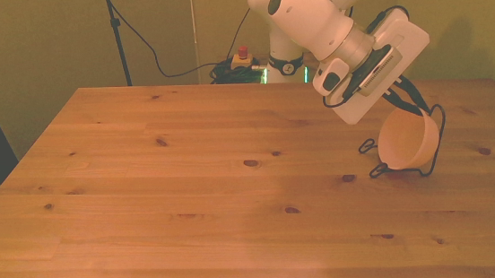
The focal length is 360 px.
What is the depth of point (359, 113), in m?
0.629
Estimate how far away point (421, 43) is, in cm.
58.9
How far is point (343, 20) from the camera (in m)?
0.578
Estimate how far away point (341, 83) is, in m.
0.606
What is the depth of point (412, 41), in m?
0.589
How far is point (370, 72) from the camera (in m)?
0.609
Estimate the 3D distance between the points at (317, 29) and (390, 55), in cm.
13.8
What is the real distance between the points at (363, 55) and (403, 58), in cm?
7.9
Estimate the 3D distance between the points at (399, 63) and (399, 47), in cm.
2.7
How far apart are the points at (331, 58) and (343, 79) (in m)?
0.041
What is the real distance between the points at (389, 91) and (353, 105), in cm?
6.7
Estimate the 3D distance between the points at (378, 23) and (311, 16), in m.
0.126
